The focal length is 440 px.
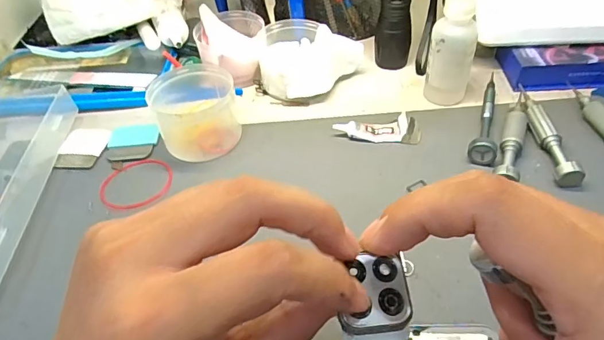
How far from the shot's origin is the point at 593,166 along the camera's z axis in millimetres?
317

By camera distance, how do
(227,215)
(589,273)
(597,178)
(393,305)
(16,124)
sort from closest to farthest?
(589,273) < (227,215) < (393,305) < (597,178) < (16,124)

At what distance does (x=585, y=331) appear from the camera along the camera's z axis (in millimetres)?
109

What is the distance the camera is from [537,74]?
377mm

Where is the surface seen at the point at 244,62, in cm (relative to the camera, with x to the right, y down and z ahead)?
(-5.3, -9.8, 40.3)

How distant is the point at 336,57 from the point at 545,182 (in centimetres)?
19.6

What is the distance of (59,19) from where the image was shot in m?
0.435

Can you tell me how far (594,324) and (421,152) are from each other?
0.237m

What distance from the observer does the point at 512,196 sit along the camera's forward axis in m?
0.121

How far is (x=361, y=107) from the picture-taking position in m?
0.392

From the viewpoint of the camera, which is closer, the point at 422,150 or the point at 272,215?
the point at 272,215

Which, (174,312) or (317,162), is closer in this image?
(174,312)

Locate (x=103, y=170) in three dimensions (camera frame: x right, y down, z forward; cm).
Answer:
(-15.4, 0.1, 34.3)

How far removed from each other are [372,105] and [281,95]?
81mm

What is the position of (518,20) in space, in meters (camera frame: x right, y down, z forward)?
(0.203, -0.140, 0.414)

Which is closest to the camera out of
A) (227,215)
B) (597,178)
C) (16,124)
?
(227,215)

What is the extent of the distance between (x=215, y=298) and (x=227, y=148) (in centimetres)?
24.2

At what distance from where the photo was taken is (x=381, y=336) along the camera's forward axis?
0.521 feet

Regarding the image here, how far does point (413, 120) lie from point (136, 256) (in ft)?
0.914

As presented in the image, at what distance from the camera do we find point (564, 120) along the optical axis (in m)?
0.352

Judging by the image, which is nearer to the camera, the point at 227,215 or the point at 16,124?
the point at 227,215

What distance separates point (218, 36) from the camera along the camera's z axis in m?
0.418

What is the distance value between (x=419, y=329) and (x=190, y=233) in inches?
5.95
